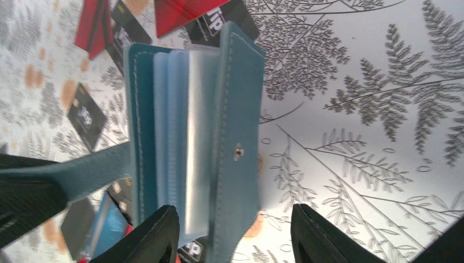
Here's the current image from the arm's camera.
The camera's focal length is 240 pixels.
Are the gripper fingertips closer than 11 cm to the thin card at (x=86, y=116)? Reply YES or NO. NO
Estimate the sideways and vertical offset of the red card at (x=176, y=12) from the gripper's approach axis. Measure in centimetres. Left: 5.7 cm; up: 8.0 cm
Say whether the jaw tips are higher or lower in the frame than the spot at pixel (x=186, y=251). Higher
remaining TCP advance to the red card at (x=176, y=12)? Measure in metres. 0.164 m
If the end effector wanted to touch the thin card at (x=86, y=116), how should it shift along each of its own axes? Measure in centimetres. Left: 19.0 cm; down: 3.3 cm; forward: 19.4 cm
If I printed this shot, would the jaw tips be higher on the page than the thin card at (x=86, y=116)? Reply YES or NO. NO
